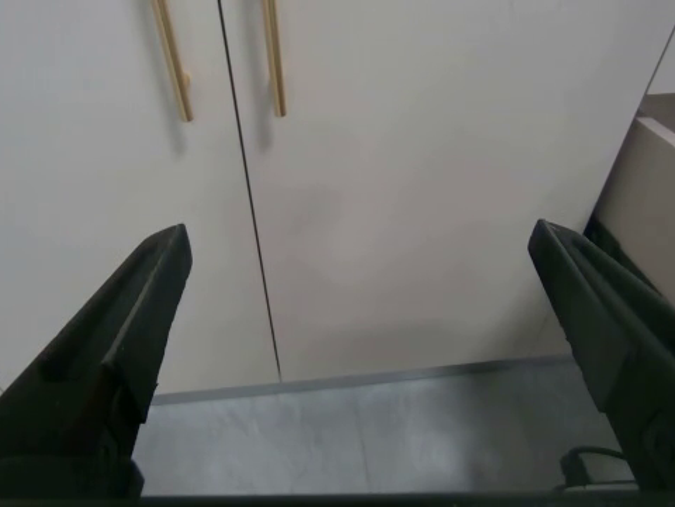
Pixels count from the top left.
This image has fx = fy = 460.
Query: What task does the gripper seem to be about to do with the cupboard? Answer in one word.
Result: Opening
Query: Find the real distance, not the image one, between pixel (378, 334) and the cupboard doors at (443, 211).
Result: roughly 219 millimetres
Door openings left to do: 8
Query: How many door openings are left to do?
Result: 8 door openings
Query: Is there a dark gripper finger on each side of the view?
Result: Yes, there is.
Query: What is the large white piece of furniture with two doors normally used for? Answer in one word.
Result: Storage
